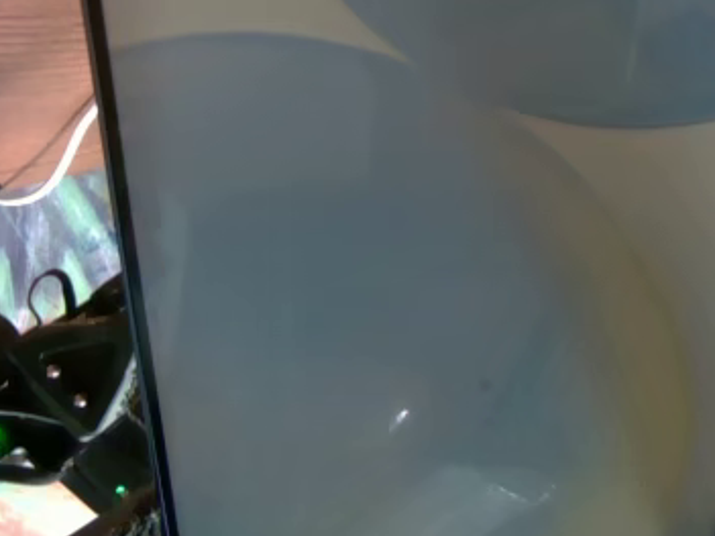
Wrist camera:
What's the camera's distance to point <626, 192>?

6.7 centimetres

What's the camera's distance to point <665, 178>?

6.6 centimetres

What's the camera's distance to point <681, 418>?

7.4 centimetres

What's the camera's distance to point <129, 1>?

6.7 centimetres

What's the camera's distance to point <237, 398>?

8.2 centimetres

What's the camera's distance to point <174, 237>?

7.6 centimetres

